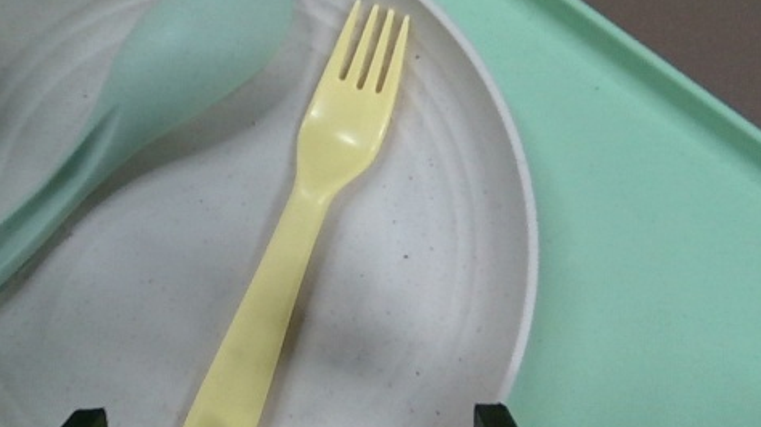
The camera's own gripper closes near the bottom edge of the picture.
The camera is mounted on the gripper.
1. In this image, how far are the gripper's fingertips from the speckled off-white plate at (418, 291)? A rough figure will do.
The speckled off-white plate sits 6 cm from the gripper's fingertips.
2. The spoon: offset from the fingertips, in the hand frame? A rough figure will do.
The arm brings its fingertips to the spoon by translating the gripper 2 cm to the left, 11 cm up and 3 cm forward.
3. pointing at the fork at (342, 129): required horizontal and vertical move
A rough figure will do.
The sideways and vertical offset from the gripper's axis to the fork is 1 cm to the right and 8 cm up.
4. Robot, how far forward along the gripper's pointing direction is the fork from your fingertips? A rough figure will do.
The approach-axis offset between the TCP and the fork is 4 cm.
